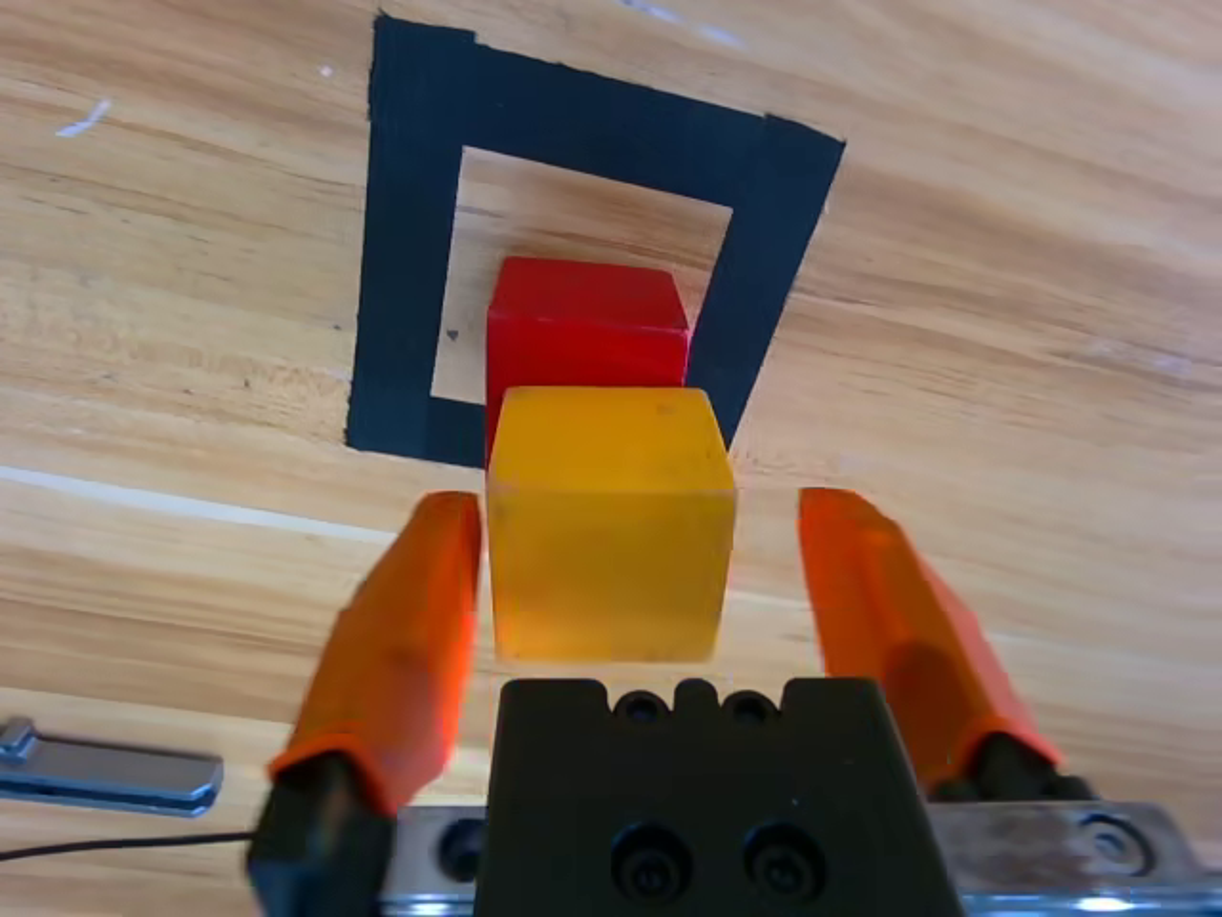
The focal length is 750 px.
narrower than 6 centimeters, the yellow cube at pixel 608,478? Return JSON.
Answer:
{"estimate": true}
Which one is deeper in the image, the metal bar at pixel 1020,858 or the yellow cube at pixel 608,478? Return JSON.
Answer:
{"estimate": "yellow cube"}
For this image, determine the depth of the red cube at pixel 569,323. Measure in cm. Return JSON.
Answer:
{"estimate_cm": 14.2}
